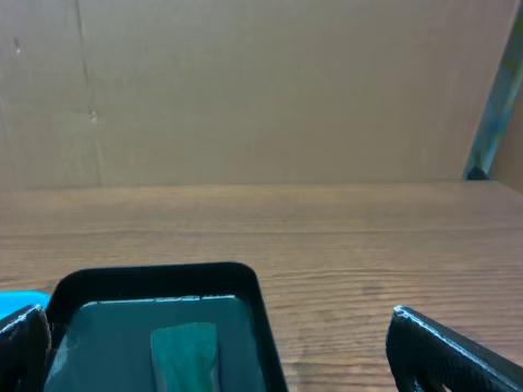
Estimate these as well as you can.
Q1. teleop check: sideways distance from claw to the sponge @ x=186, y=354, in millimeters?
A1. Left by 23 mm

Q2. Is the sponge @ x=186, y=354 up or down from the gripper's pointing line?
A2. Down

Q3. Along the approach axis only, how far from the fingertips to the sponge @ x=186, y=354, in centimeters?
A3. About 12.3 cm

